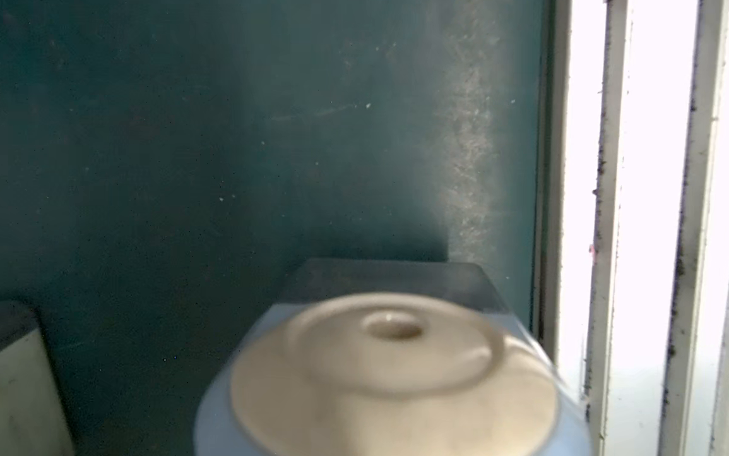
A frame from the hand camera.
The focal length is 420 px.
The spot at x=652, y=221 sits 14 cm from the camera.
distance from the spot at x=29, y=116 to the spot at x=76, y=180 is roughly 2 cm
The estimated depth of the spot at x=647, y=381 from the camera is 15 cm.
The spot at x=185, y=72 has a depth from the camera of 13 cm.
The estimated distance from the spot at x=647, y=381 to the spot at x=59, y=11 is 23 cm.
